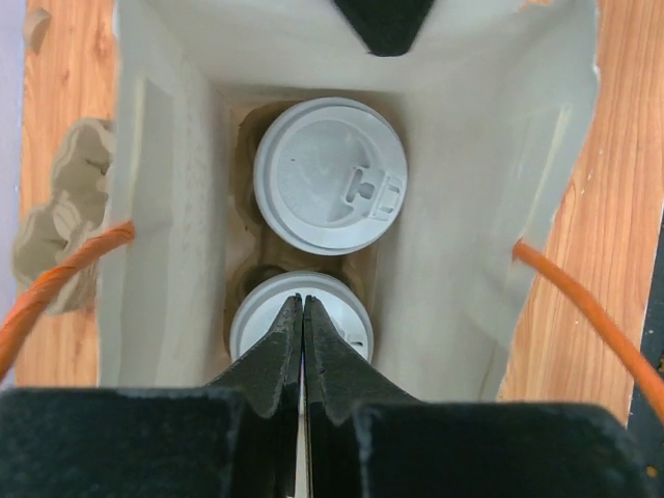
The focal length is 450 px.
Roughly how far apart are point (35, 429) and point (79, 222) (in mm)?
461

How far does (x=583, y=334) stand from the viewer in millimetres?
323

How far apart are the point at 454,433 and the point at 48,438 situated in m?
0.03

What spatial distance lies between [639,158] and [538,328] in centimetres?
13.2

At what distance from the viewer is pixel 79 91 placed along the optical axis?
20.78 inches

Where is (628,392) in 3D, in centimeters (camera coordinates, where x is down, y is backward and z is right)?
(9.8, -31.3, 20.1)

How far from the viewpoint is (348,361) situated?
0.09 meters

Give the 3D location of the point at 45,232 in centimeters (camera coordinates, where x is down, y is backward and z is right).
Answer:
(-1.8, -47.3, -31.5)

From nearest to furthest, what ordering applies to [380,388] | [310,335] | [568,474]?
1. [568,474]
2. [380,388]
3. [310,335]

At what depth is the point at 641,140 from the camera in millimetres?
305

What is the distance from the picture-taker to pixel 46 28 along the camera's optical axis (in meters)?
0.55

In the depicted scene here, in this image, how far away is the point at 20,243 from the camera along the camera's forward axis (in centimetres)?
46.6

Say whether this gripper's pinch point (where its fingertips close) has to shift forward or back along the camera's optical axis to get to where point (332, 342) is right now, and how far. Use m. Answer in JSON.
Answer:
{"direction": "back", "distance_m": 0.047}

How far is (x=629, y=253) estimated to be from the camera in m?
0.31

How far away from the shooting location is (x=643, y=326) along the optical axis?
0.32 meters

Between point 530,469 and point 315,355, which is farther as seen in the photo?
point 315,355

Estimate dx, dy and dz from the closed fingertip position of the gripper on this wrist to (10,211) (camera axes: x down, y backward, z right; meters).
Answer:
(-0.070, -0.431, -0.426)

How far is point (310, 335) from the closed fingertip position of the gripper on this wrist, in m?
0.04

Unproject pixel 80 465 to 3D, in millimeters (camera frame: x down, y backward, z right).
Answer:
(15, -30, -17)

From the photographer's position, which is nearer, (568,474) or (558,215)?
(568,474)

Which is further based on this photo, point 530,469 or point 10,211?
point 10,211

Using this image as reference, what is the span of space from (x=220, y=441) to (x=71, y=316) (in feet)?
2.02

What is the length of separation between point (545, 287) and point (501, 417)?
1.085 ft

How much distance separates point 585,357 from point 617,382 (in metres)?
0.03

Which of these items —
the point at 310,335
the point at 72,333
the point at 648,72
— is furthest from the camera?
the point at 72,333

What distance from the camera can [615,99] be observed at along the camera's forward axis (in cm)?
31.0

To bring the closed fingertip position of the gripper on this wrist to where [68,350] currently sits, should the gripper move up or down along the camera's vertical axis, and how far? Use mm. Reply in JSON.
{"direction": "down", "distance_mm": 111}
